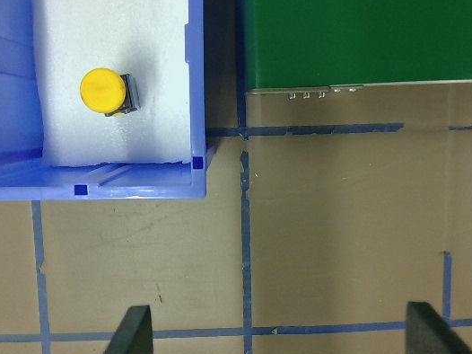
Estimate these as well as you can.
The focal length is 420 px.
[request] Is the yellow button at a distance of less than 12 cm from the tips of the gripper fingers? Yes or no?
[reply] no
